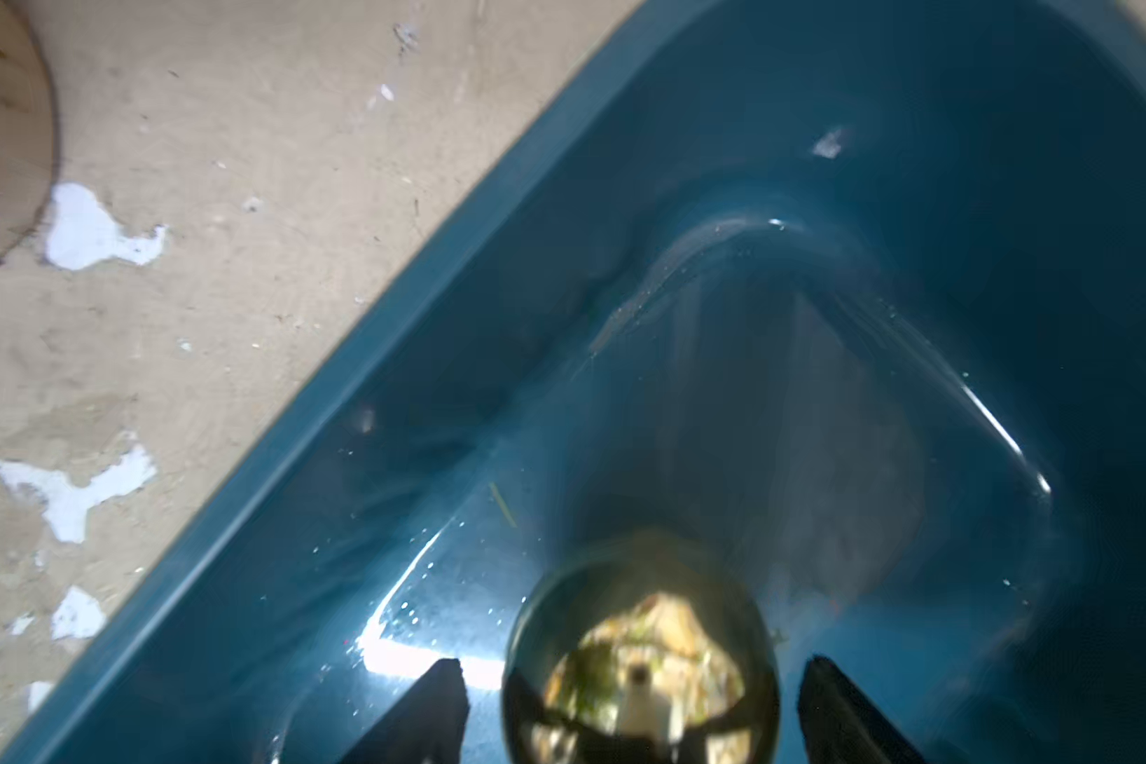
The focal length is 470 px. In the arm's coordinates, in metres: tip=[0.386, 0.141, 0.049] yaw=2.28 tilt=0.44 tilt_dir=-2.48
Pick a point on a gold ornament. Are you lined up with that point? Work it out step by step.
Gold ornament: pixel (642, 690)
Where the gripper would land: (633, 688)
Offset right in the picture ~ 0.002 m
Offset up in the picture ~ 0.006 m
Picture right, in the arm's axes = (cos(yaw), sin(yaw)) = (cos(2.28), sin(2.28)) = (-0.651, 0.759)
Picture up, in the arm's axes = (-sin(yaw), cos(yaw)) = (-0.759, -0.651)
Move = offset right * picture right + offset up * picture up = 0.002 * (-0.651, 0.759) + 0.006 * (-0.759, -0.651) = (-0.006, -0.002) m
New position = tip + move = (0.386, 0.141) + (-0.006, -0.002) = (0.380, 0.139) m
Distance to move = sqrt((-0.006)**2 + (-0.002)**2) = 0.006 m
Lined up (within 0.02 m)? 0.006 < 0.02, so yes
